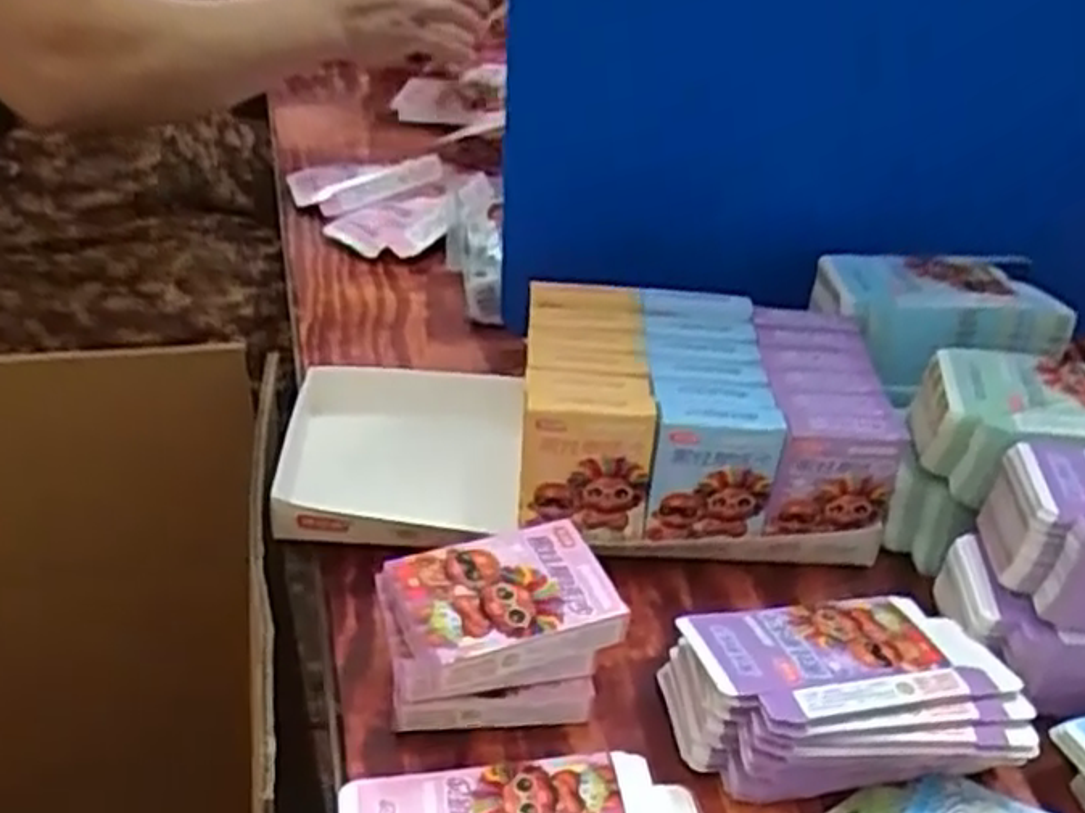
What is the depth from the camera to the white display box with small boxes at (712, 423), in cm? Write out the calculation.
Opposite edges: (521, 428), (903, 428)
Real size parallel to the image plane ≈ 22.3 cm
Size in pixels = 903 - 521 = 382 px
Focal length ≈ 1070 px
Depth = focal length · real size / size in pixels = 1070 · 22.3 / 382 = 62.5 cm
